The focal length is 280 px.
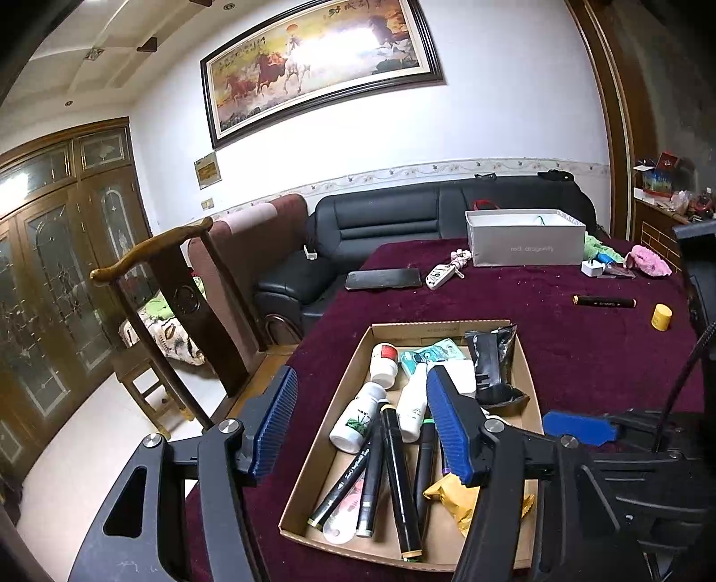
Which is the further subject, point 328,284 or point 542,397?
point 328,284

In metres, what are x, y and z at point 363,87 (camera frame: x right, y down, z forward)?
(0.026, -1.368, 1.354)

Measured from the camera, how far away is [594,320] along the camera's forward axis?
31.9cm

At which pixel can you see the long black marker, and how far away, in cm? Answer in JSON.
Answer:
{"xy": [398, 475], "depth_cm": 17.8}

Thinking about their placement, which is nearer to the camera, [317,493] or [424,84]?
[317,493]

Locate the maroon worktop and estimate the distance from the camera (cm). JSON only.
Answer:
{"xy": [582, 349], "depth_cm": 27.9}

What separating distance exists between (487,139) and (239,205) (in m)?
1.912

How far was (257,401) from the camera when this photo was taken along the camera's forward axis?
0.089 meters

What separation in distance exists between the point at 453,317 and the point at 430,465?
26.7 cm

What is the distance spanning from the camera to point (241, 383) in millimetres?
735

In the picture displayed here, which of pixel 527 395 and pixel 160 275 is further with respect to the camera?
pixel 160 275

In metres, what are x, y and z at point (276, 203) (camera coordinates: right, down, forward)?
(-0.503, -0.603, 1.552)

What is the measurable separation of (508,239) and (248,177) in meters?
1.992

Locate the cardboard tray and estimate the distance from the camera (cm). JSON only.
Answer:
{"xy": [522, 358], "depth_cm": 25.9}

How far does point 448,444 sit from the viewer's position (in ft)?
0.270

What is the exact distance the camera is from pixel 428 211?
144.8 centimetres

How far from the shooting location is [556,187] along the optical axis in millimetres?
1199

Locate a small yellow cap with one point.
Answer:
(661,316)

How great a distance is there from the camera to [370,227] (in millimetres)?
1562

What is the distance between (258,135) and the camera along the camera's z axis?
5.500 ft

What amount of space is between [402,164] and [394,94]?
0.490 meters
